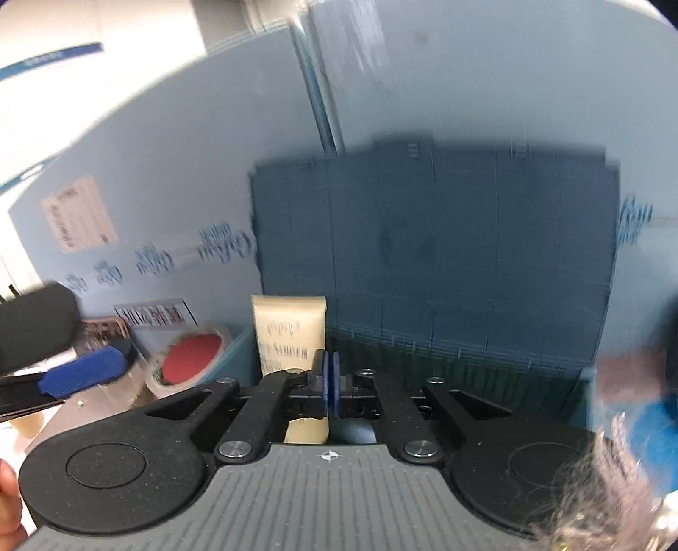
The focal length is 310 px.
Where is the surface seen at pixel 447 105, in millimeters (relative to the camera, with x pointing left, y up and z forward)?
(-46, 67, 101)

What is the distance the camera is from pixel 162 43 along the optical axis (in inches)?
68.10

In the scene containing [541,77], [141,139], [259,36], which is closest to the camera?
[541,77]

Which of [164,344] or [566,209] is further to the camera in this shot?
[164,344]

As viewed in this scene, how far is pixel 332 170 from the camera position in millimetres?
131

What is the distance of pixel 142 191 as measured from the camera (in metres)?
0.18

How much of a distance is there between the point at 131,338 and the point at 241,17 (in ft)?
12.69

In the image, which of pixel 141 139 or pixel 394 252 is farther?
pixel 141 139

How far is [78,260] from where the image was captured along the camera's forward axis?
0.773ft

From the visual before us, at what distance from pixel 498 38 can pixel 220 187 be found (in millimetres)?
159

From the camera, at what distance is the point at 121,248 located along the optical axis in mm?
214

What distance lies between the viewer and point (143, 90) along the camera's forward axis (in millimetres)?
140

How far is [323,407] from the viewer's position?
88mm

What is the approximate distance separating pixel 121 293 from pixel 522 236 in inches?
11.79

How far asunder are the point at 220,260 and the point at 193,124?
9.0 centimetres

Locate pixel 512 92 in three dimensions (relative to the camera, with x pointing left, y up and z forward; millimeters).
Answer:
(-71, 72, 89)

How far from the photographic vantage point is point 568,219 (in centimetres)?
8.6
